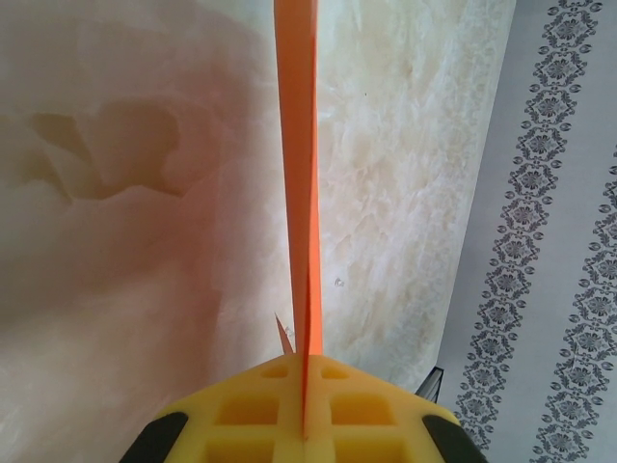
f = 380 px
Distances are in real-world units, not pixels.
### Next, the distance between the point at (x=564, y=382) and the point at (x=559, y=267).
about 188 millimetres

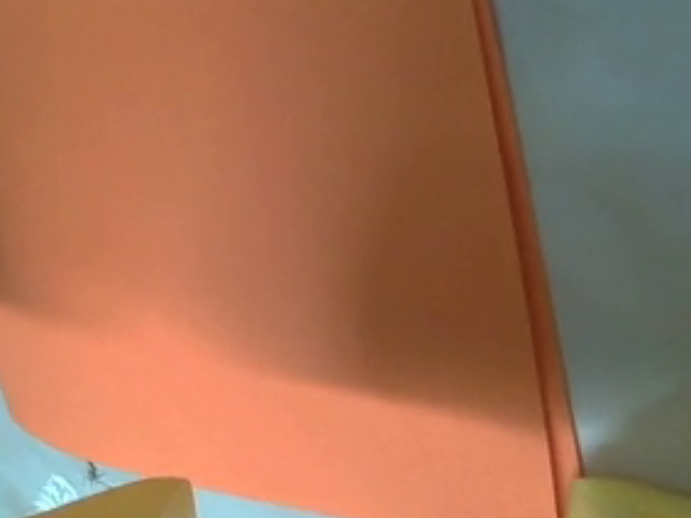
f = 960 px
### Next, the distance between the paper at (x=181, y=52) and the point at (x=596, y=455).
about 56 millimetres

